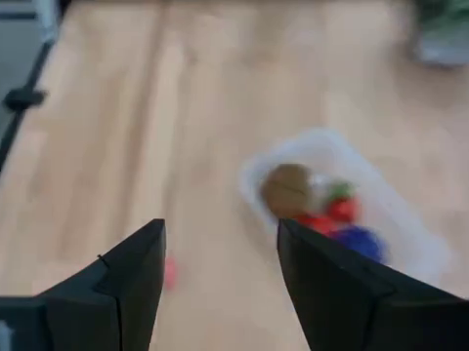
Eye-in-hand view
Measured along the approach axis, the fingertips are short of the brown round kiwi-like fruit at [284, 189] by 19.8 centimeters.
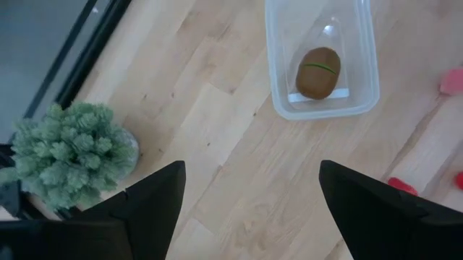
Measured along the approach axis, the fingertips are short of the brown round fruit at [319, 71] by 19.8 centimeters.
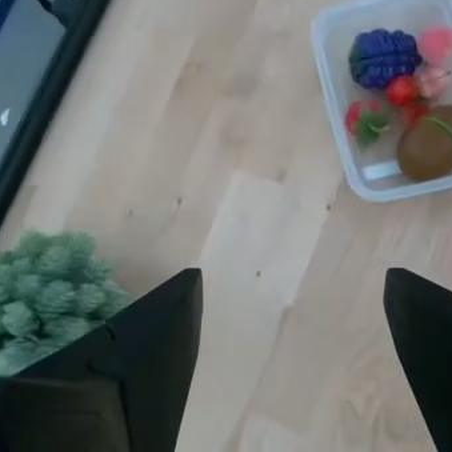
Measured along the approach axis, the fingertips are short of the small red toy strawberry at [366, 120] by 26.7 centimeters.
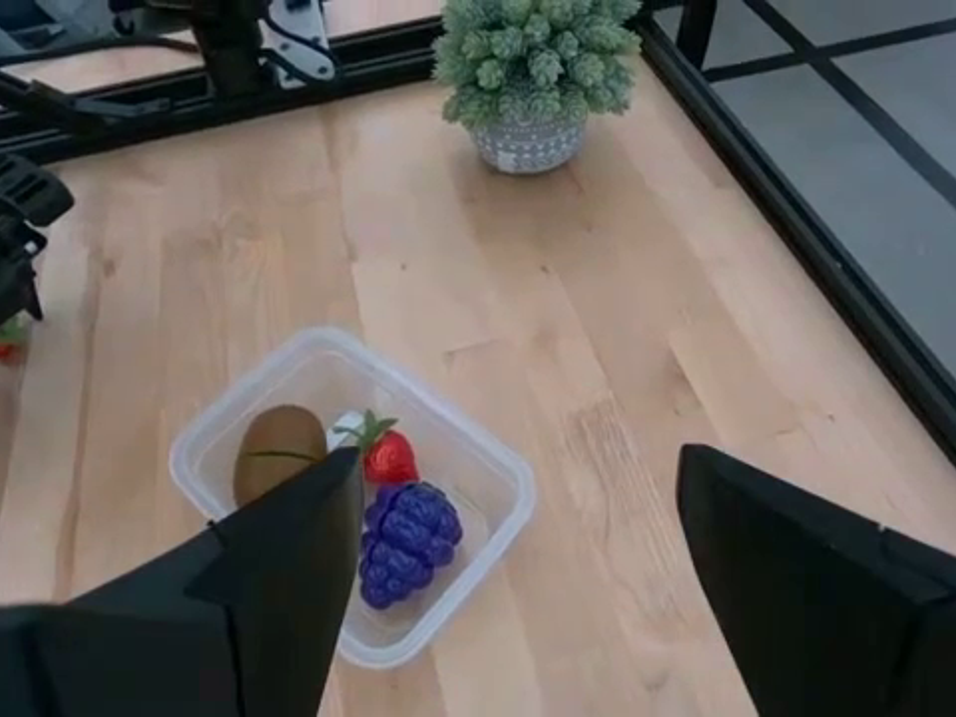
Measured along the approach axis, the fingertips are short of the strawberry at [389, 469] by 21.1 centimeters.
